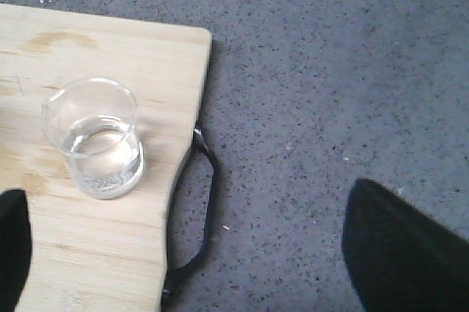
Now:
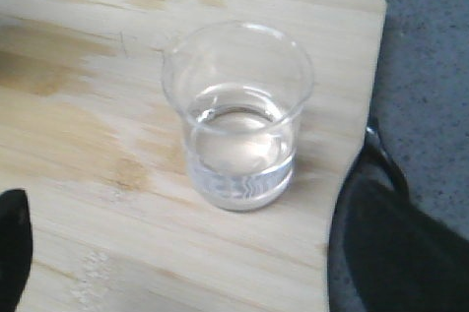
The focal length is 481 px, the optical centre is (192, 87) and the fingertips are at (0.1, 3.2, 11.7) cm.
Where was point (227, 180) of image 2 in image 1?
[96, 181]
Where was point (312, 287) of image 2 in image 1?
[156, 240]
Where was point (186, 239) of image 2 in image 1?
[74, 222]
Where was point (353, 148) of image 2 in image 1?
[184, 145]
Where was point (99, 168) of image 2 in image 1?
[9, 183]
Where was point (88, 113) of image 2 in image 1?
out of view
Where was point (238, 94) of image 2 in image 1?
[97, 121]
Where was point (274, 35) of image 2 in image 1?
[112, 84]
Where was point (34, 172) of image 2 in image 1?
out of view
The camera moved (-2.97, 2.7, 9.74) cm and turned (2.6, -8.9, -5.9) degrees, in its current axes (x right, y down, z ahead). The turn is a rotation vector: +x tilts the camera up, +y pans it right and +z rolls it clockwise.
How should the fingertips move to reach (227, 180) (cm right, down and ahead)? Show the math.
Match in image 1: (96, 181)
Lens distortion: small
Corrected for the turn = (96, 181) rotated by (-2.6, 8.9, 5.9) degrees = (161, 195)
Parallax in x = 161 - 227 = -66 px
Pixels from centre = 161 - 192 = -31 px
Depth = (focal length × move right - pixels from centre × move ahead) / parallax = (481 × (-2.97) - (-31) × 9.74) / (-66) = (-1428.57 - (-301.94)) / (-66) = -1126.63 / (-66) = 17.1 cm
Right of the camera = (x - centre x) × depth / focal length = (227 - 192) × 17.1 / 481 = 1.2 cm
Down from the camera = (y - centre y) × depth / focal length = (180 - 87) × 17.1 / 481 = 3.3 cm
Offset = (right, down, depth) - fingertips = (1.2, 3.3, 17.1) - (0.1, 3.2, 11.7) = (1.1, 0.1, 5.4) cm
Between the fingers? no
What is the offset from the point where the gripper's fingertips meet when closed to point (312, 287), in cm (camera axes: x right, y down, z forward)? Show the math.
Match in image 1: (156, 240)
Lens distortion: small
Corrected for the turn = (156, 240) rotated by (-2.6, 8.9, 5.9) degrees = (214, 263)
Parallax in x = 214 - 312 = -98 px
Pixels from centre = 214 - 192 = 22 px
Depth = (focal length × move right - pixels from centre × move ahead) / parallax = (481 × (-2.97) - 22 × 9.74) / (-98) = (-1428.57 - 214.28) / (-98) = -1642.85 / (-98) = 16.8 cm
Right of the camera = (x - centre x) × depth / focal length = (312 - 192) × 16.8 / 481 = 4.2 cm
Down from the camera = (y - centre y) × depth / focal length = (287 - 87) × 16.8 / 481 = 7.0 cm
Offset = (right, down, depth) - fingertips = (4.2, 7.0, 16.8) - (0.1, 3.2, 11.7) = (4.1, 3.8, 5.1) cm
Between the fingers? no
